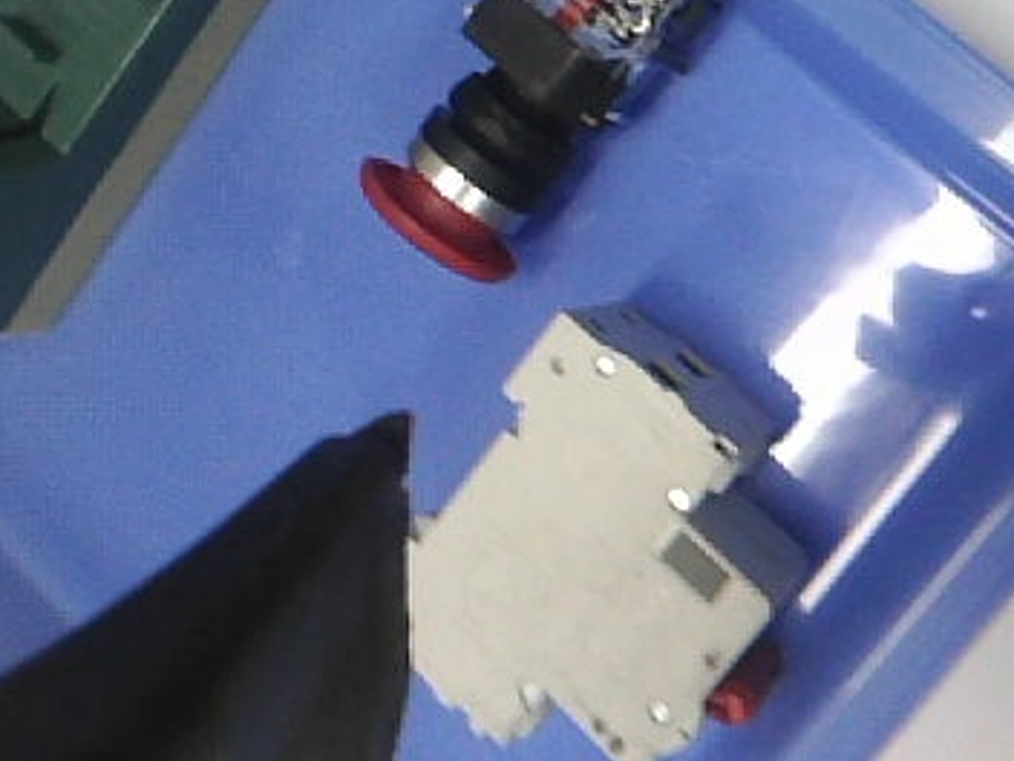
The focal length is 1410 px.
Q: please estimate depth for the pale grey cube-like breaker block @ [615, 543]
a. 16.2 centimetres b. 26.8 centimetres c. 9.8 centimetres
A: b
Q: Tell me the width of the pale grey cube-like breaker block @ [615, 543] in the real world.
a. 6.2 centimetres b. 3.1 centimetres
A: a
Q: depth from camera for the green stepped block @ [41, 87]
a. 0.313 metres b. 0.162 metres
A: a
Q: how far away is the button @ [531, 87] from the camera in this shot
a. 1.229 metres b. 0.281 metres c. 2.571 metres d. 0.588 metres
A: b
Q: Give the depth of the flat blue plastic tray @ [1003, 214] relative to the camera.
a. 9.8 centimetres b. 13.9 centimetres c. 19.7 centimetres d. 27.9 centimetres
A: d
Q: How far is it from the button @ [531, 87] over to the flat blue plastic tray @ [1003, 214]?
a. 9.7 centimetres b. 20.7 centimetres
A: a
